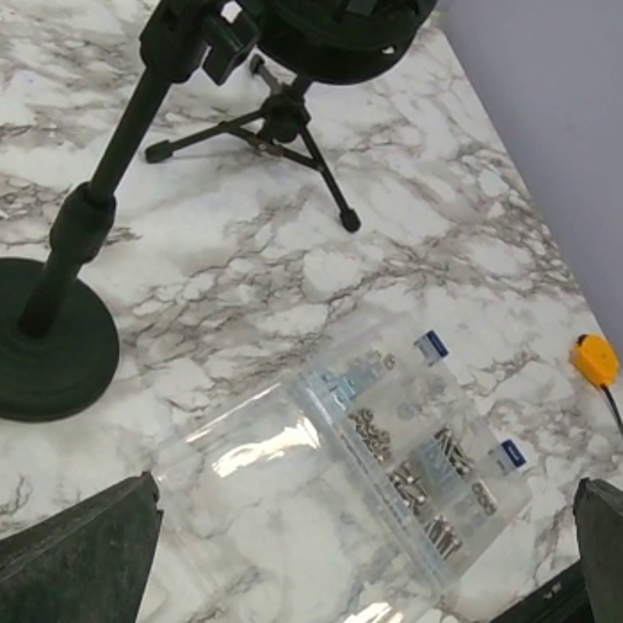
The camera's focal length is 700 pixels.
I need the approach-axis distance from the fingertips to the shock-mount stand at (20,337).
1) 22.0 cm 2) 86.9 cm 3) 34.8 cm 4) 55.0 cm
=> 1)
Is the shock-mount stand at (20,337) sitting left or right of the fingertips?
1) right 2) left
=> 2)
